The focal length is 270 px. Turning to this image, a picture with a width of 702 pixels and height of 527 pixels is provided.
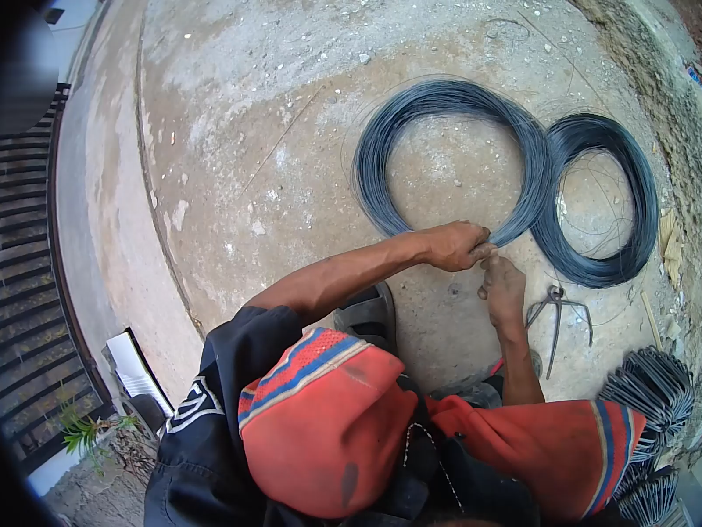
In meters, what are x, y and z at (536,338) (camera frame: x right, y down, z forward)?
(0.356, 0.150, 0.422)

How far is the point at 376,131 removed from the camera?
1.363ft

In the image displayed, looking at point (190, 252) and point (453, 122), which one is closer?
point (453, 122)

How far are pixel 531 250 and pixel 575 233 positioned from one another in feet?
0.337

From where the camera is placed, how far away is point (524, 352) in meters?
0.311

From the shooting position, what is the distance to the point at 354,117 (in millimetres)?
454

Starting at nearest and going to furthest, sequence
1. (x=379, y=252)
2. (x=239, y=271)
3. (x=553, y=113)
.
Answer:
(x=379, y=252) → (x=553, y=113) → (x=239, y=271)

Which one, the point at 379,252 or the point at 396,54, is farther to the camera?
the point at 396,54

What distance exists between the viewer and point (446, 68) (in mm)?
388

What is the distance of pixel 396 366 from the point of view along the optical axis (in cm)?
13.0

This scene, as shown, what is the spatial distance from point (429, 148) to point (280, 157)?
291mm

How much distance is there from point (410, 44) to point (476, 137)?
0.237 m

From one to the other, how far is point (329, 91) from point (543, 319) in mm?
610

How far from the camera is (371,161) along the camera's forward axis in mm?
432

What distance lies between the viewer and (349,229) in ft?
1.613

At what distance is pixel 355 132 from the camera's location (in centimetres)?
46.0

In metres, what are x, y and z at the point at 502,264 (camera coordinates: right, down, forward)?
(0.220, 0.002, 0.350)

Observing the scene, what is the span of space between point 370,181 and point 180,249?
0.548 m

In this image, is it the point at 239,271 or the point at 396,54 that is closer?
the point at 396,54

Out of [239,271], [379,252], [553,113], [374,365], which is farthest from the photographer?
[239,271]

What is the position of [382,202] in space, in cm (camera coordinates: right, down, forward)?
(5.2, -10.4, 45.2)

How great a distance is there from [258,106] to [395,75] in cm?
30.3

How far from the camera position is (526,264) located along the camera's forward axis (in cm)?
41.3
